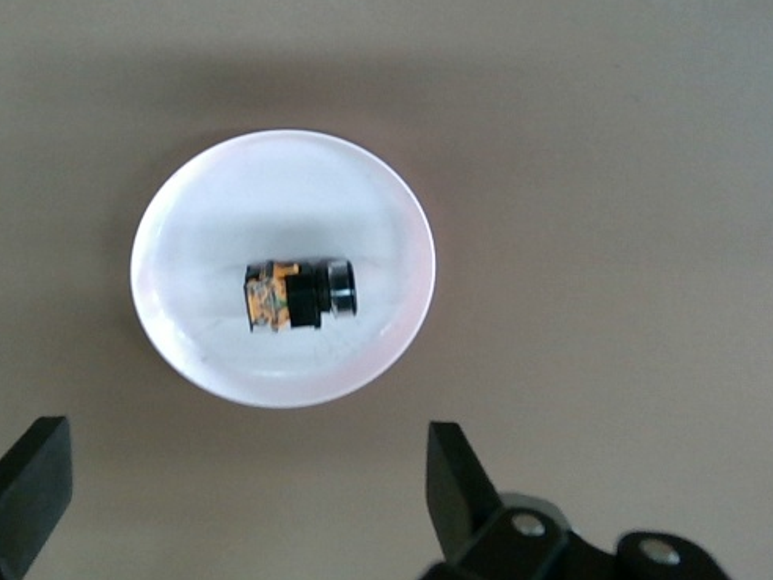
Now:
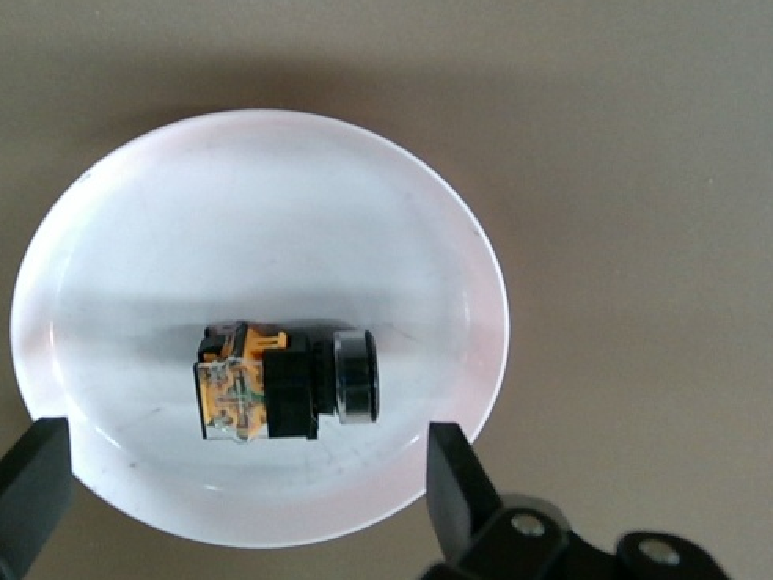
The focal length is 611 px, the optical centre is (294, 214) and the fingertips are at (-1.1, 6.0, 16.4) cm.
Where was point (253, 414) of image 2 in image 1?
[281, 314]
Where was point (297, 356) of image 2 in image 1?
[305, 278]
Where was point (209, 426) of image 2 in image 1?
[254, 324]
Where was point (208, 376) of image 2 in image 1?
[252, 291]
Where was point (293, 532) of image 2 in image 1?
[308, 395]
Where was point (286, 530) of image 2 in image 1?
[304, 394]
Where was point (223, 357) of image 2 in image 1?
[261, 280]
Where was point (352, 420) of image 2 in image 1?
[341, 315]
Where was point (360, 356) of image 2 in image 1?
[344, 275]
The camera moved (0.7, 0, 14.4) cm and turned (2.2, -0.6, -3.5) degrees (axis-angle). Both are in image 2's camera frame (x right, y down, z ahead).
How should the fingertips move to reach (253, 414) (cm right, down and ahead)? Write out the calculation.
In image 1: (281, 314)
Lens distortion: small
With the camera's turn undone = (281, 314) rotated by (-2.2, 0.6, 3.5) degrees = (280, 337)
Disparity in y = 337 − 414 = -77 px
Pixels from centre = 337 − 214 = 123 px
Depth = (focal length × move down − pixels from centre × move ahead) / disparity = (611 × 0 − 123 × 14.4) / (-77) = (0 − 1771.2) / (-77) = -1771.2 / (-77) = 23.0 cm
Right of the camera = (x − centre x) × depth / focal length = (253 − 294) × 23.0 / 611 = -1.5 cm
Down from the camera = (y − centre y) × depth / focal length = (414 − 214) × 23.0 / 611 = 7.5 cm
From the fingertips = (right, down, depth) − fingertips = (-1.5, 7.5, 23.0) − (-1.1, 6.0, 16.4) = (-0.4, 1.5, 6.6) cm
Between the fingers? no
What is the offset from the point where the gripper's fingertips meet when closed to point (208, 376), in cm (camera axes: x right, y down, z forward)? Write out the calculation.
In image 1: (252, 291)
Lens distortion: small
With the camera's turn undone = (252, 291) rotated by (-2.2, 0.6, 3.5) degrees = (253, 312)
Disparity in y = 312 − 376 = -64 px
Pixels from centre = 312 − 214 = 98 px
Depth = (focal length × move down − pixels from centre × move ahead) / disparity = (611 × 0 − 98 × 14.4) / (-64) = (0 − 1411.2) / (-64) = -1411.2 / (-64) = 22.1 cm
Right of the camera = (x − centre x) × depth / focal length = (208 − 294) × 22.1 / 611 = -3.1 cm
Down from the camera = (y − centre y) × depth / focal length = (376 − 214) × 22.1 / 611 = 5.9 cm
From the fingertips = (right, down, depth) − fingertips = (-3.1, 5.9, 22.1) − (-1.1, 6.0, 16.4) = (-2.0, -0.1, 5.7) cm
Between the fingers? no
